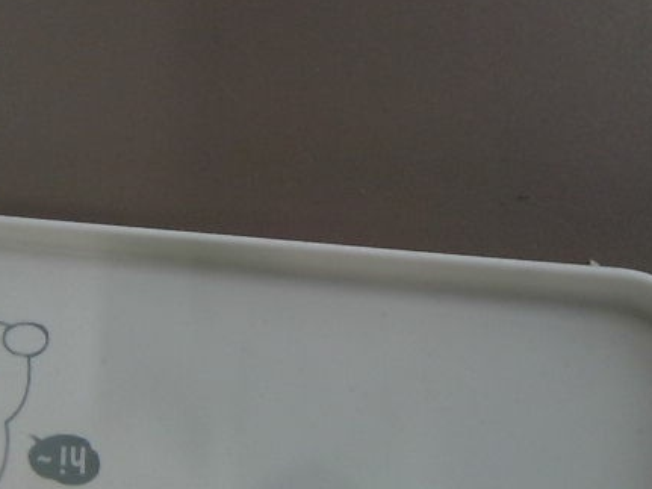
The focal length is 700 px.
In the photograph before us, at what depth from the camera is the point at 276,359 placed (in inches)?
8.87

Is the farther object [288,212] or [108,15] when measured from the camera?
[108,15]

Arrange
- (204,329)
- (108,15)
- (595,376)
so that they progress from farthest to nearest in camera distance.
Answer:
(108,15), (204,329), (595,376)

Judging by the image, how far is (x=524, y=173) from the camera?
216 mm

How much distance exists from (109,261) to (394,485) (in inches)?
4.85

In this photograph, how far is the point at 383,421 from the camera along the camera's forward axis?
213mm

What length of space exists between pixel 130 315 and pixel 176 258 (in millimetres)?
26

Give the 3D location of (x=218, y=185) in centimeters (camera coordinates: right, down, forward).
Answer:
(-3.7, -2.1, 24.3)

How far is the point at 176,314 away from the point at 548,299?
0.395 feet

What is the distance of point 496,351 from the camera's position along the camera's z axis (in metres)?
0.208

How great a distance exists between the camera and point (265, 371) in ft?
0.740

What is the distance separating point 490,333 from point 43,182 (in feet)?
0.564

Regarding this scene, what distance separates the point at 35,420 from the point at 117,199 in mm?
83

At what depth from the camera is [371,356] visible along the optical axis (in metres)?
0.217

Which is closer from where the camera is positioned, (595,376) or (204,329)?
(595,376)

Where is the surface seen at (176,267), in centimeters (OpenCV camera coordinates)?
(-5.1, 0.8, 24.0)

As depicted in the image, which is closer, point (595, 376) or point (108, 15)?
point (595, 376)

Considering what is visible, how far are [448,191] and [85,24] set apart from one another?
156mm

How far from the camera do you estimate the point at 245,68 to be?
0.248 m

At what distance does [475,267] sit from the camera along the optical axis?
8.18 inches

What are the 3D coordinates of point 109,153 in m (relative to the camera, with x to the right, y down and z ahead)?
(-0.080, -0.033, 0.257)

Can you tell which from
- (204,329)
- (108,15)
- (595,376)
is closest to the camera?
(595,376)

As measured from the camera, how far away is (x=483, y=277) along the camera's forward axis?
20.9cm
